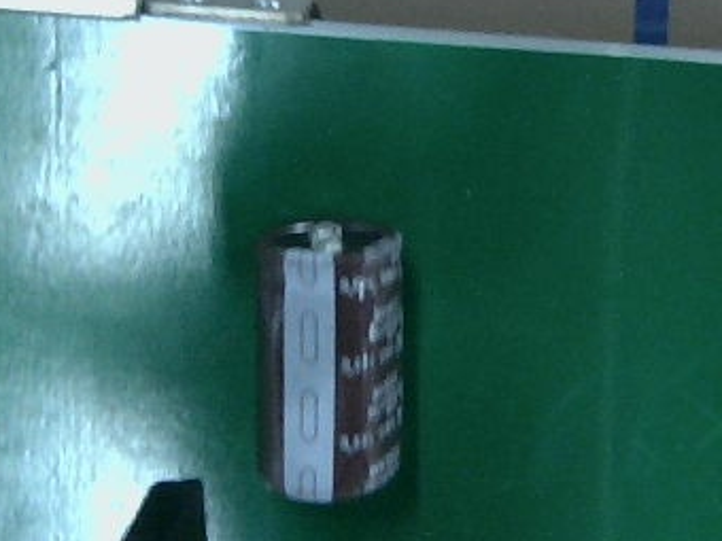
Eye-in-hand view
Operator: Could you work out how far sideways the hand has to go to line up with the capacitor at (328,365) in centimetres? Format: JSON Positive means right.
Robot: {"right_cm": -3}
